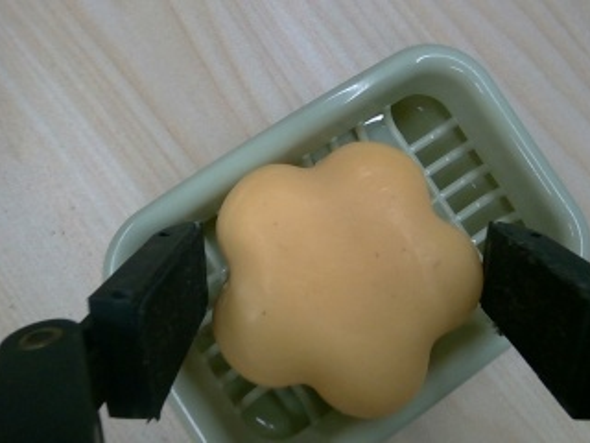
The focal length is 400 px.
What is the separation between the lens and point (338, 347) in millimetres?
73

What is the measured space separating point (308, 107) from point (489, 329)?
82mm

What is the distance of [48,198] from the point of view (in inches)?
5.33

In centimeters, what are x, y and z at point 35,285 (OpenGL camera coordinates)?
(-8.4, -2.1, -13.3)

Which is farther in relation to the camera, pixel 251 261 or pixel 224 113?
pixel 224 113

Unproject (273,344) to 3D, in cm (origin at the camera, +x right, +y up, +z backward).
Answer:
(-0.4, -2.2, -7.4)

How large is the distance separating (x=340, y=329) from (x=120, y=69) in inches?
4.74

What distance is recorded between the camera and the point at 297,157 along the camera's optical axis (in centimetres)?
11.8

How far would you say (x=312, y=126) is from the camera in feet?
0.37

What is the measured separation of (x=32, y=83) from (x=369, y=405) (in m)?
0.15

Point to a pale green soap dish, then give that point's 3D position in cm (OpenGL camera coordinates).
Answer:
(436, 78), at (4.2, 4.3, -11.7)

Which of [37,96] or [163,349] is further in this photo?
[37,96]

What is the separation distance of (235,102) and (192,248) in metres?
0.07

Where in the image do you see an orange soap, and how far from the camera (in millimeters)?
[345,277], 74 millimeters

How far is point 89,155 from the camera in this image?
0.14 meters

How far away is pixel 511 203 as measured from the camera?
12.2 cm

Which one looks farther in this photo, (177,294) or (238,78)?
(238,78)

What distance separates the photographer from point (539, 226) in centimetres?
11.8

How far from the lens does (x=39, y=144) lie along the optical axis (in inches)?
5.39
